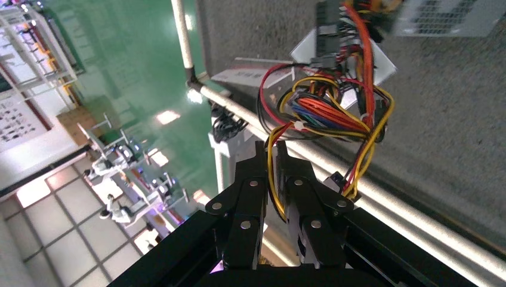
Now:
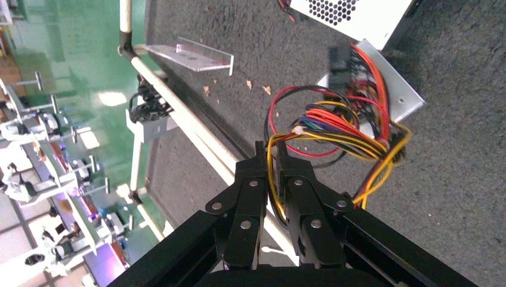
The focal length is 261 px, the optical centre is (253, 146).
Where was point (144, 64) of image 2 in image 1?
[211, 90]
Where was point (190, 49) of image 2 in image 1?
[249, 66]
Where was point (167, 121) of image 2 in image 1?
[243, 133]
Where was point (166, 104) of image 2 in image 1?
[241, 120]
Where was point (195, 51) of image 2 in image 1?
[255, 67]
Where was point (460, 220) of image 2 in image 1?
out of view
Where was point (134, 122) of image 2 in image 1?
[218, 142]
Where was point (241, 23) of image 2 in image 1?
[294, 32]
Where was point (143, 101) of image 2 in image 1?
[219, 122]
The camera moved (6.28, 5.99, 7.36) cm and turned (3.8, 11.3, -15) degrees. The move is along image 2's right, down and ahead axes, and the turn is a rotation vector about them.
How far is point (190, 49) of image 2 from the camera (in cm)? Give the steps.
Match in image 1: (249, 66)
Lens distortion: small
Without the rotation = (249, 66) rotated by (-3.8, -11.3, 15) degrees = (217, 78)
Shift in y = 78 - 49 = 29 px
Pixels from centre = 78 - 146 = -68 px
Depth = (focal length * move down - pixels from centre * move ahead) / shift = (261 * 5.99 - (-68) * 7.36) / 29 = (1563.39 - (-500.48)) / 29 = 2063.87 / 29 = 71.2 cm
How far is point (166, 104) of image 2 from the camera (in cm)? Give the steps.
Match in image 1: (241, 120)
Lens distortion: small
Without the rotation = (241, 120) rotated by (-3.8, -11.3, 15) degrees = (194, 128)
Shift in x = 194 - 166 = 28 px
Pixels from centre = 194 - 253 = -59 px
Depth = (focal length * move right - pixels from centre * move ahead) / shift = (261 * 6.28 - (-59) * 7.36) / 28 = (1639.08 - (-434.24)) / 28 = 2073.32 / 28 = 74.0 cm
